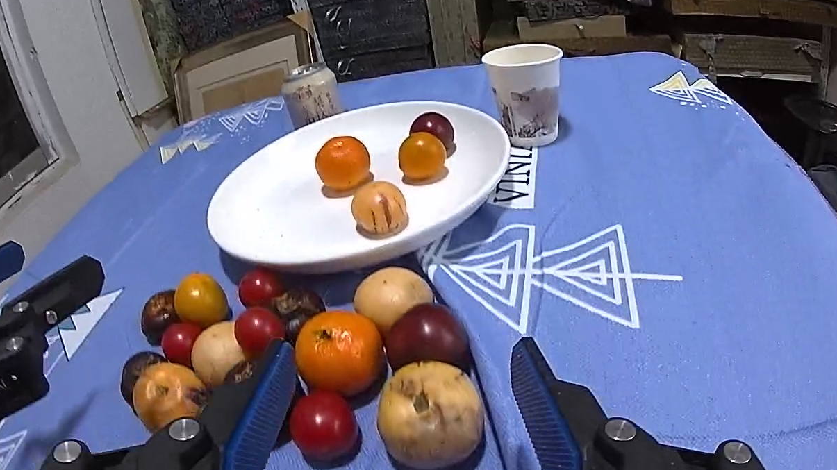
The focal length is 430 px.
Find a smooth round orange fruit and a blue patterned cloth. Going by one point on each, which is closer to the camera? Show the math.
Smooth round orange fruit: at (342, 162), depth ≈ 34.3 cm
Blue patterned cloth: at (678, 269), depth ≈ 21.8 cm
Comparison: 21.8 < 34.3
Closer: blue patterned cloth
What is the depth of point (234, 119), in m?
0.653
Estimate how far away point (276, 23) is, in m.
1.298
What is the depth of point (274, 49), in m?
1.318
